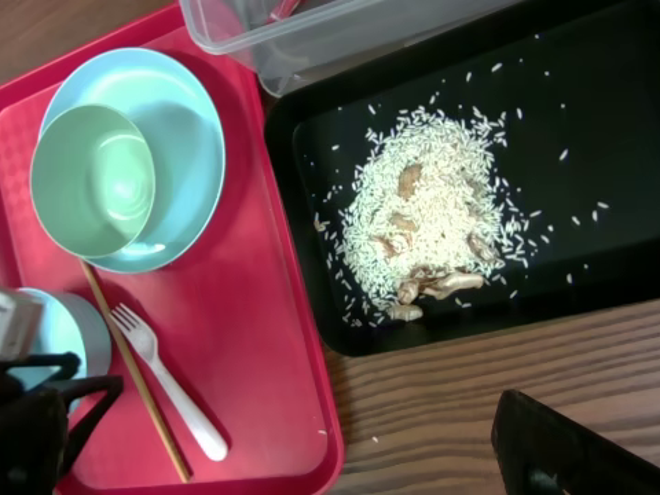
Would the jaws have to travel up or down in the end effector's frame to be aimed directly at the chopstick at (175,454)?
In the tool frame, pointing straight at the chopstick at (175,454) requires the gripper to move down.

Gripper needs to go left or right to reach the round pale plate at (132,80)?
Easy: left.

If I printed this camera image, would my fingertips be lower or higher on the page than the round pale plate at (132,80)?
In the camera image, the fingertips appear lower than the round pale plate at (132,80).

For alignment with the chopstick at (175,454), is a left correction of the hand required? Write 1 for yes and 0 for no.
1

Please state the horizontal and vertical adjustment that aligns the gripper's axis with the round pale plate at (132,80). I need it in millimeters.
Move 126 millimeters to the left and 43 millimeters up.

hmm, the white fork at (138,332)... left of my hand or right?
For the white fork at (138,332), it's left.

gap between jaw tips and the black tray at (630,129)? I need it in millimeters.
Close to 305 millimeters.

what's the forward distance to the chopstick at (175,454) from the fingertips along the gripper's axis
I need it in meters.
0.208 meters ahead.

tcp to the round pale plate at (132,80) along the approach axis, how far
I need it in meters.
Approximately 0.327 meters.

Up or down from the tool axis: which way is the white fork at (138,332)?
To aim directly at the white fork at (138,332), the end effector must shift, in its own frame, down.

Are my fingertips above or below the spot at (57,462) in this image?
The fingertips appear above the spot at (57,462) in the image.

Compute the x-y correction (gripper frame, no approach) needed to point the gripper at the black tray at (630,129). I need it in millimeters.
In the gripper's frame, pointing the fingers straight at the black tray at (630,129) calls for a shift of 219 millimeters to the right and 23 millimeters up.

